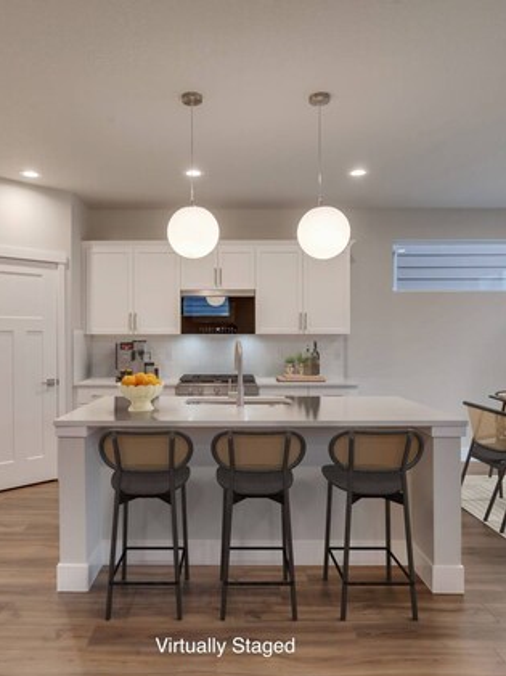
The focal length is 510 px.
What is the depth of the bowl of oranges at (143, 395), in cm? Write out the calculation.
Edge pixels: (118, 387), (162, 387)
Actual size ~ 25.8 cm
Apparent size = 162 - 118 = 44 px
Distance from the camera = focal length * actual size / apparent size = 510 * 25.8 / 44 = 299.0 cm
